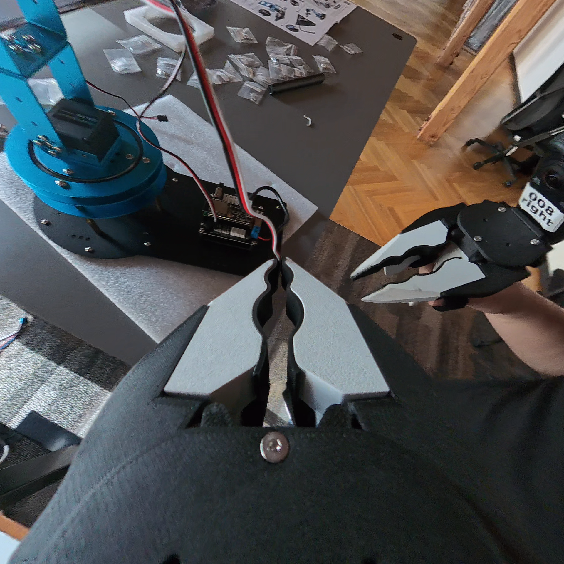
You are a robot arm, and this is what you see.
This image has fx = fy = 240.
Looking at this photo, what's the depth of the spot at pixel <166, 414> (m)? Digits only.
0.060
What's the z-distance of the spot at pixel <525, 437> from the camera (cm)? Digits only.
20.5
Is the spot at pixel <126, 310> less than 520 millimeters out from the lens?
Yes
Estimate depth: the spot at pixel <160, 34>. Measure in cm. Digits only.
43.9
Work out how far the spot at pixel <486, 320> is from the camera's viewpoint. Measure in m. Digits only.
1.741
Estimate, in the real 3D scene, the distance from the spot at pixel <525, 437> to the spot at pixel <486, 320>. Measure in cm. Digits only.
201.1
